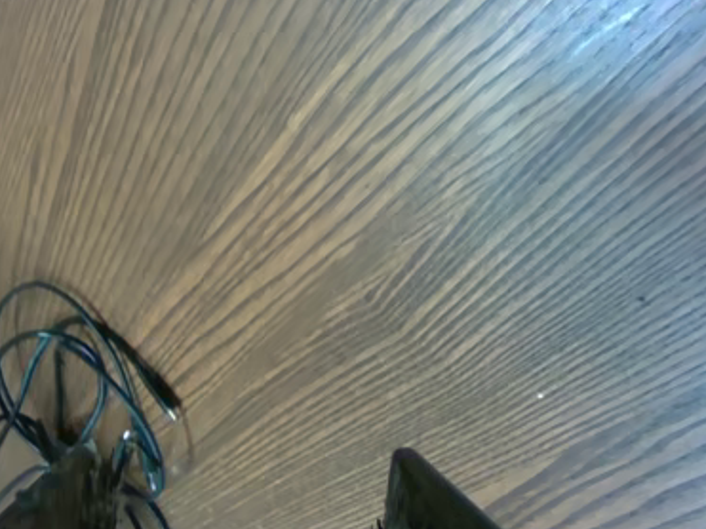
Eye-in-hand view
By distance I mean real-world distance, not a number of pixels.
> How far is the point at (118, 212) to the point at (120, 320)? A rough figure will do.
The segment joining the point at (118, 212) and the point at (120, 320) has a length of 7 centimeters.
> How far is the point at (364, 82) to the point at (339, 509)? A rough figure will do.
The segment joining the point at (364, 82) and the point at (339, 509) has a length of 21 centimeters.
> How far is the point at (678, 463) to the point at (588, 195)? A rough figure will do.
The segment joining the point at (678, 463) and the point at (588, 195) has a length of 10 centimeters.
> How far does the point at (678, 463) lie from the point of view of this shot? A rough figure will do.
In this image, the depth of the point at (678, 463) is roughly 22 centimeters.
> How far away does the point at (537, 514) sit from the point where this was shot? A rough figure will do.
Measured from the camera, the point at (537, 514) is 26 centimeters away.
> The point at (120, 320) is how far from the camera? A rough figure will do.
As far as I can tell, the point at (120, 320) is 35 centimeters from the camera.
> Estimate the distance from the camera to the point at (364, 82). A rough figure will do.
The range from the camera to the point at (364, 82) is 23 centimeters.
> Would you say the point at (339, 509) sits under 10 centimeters away from the camera?
Nope
